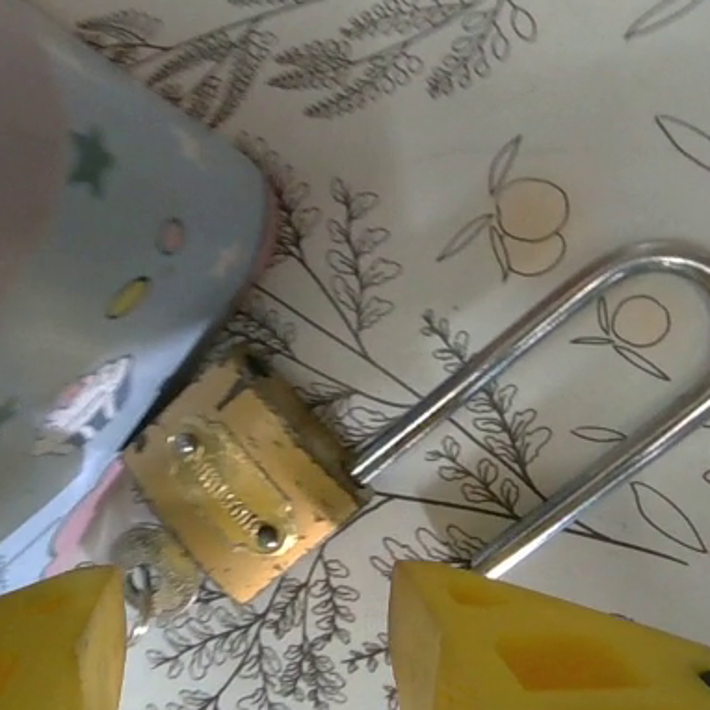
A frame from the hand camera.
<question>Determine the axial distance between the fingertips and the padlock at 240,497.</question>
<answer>14 mm</answer>
